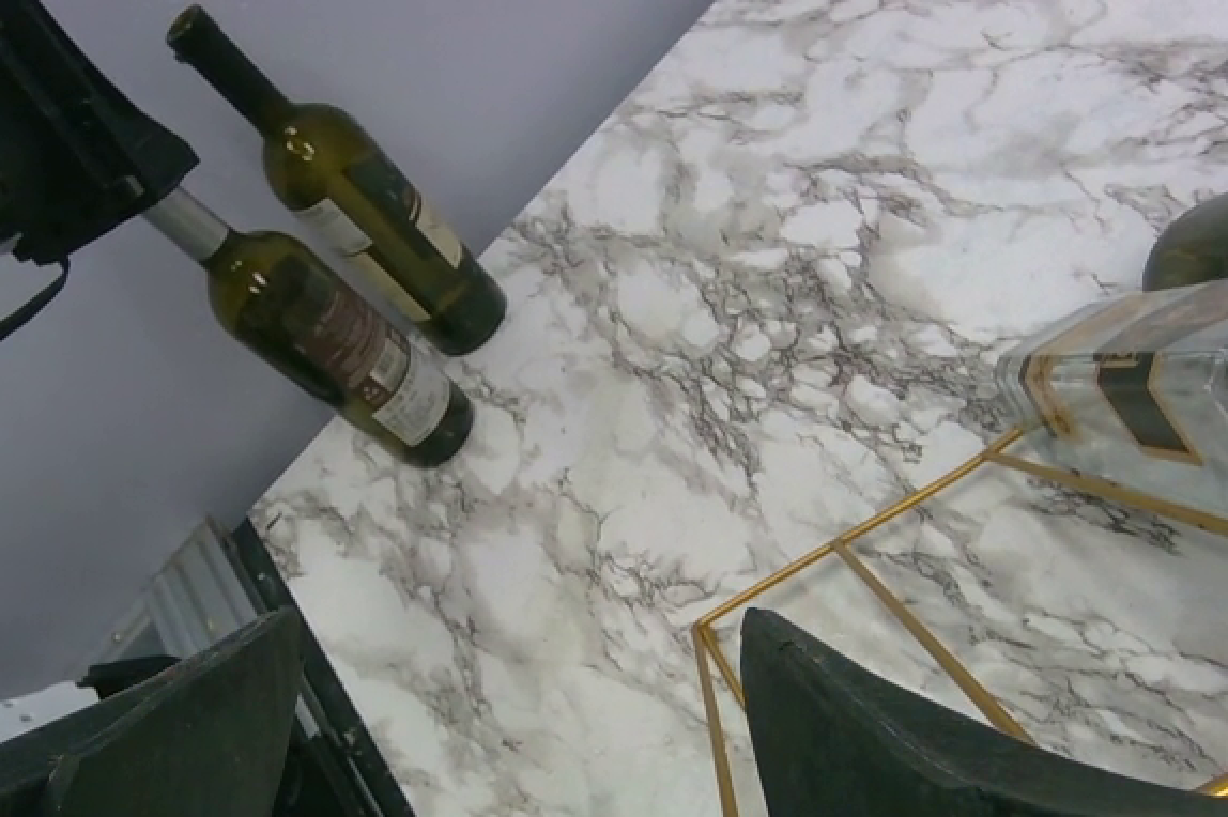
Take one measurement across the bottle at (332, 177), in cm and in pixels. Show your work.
Real size ≈ 7.0 cm
Endpoints: (297, 213), (371, 139)
Apparent size = sqrt((371 - 297)^2 + (213 - 139)^2) = 105 px
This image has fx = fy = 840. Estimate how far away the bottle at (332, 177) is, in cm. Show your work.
Depth = focal length * real size / apparent size = 840 * 7.0 / 105 = 56.0 cm
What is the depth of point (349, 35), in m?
0.617
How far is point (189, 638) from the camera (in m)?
0.710
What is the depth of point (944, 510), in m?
0.430
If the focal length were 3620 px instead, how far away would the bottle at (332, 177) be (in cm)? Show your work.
Depth = focal length * real size / apparent size = 3620 * 7.0 / 105 = 241.3 cm
